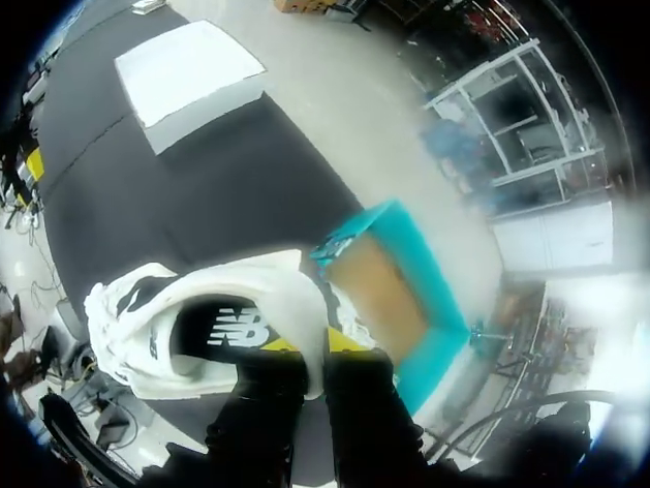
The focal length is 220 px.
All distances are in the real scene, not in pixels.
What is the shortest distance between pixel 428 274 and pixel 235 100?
57.9cm

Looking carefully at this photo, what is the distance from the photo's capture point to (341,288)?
471 millimetres

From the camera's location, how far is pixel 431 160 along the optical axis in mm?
1873

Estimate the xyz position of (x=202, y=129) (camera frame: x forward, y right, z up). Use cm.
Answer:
(38.6, -27.4, 26.0)

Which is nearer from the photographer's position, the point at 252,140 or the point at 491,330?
the point at 252,140

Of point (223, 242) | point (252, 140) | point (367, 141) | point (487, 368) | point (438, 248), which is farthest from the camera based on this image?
point (487, 368)

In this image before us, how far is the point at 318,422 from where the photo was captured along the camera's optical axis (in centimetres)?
40.6

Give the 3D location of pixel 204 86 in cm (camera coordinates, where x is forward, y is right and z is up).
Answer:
(30.2, -23.9, 31.9)

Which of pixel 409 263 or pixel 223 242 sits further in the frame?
pixel 409 263

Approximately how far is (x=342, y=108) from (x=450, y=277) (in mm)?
1763

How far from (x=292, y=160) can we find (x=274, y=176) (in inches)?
2.34

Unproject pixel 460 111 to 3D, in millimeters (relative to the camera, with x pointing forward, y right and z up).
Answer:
(1793, 1554, 1520)

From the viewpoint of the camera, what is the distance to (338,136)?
1478 millimetres

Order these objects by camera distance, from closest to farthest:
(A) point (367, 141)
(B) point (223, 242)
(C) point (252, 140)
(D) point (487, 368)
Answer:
(B) point (223, 242), (C) point (252, 140), (A) point (367, 141), (D) point (487, 368)

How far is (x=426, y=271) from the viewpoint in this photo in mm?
428

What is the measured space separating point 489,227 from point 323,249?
2.84 m

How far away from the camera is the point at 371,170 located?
61.16 inches

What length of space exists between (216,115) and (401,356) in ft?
2.51

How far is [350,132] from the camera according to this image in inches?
60.22

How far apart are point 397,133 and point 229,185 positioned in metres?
1.81

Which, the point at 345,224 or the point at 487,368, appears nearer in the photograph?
the point at 345,224

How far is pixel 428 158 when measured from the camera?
6.097ft

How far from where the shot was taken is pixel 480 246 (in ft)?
6.83
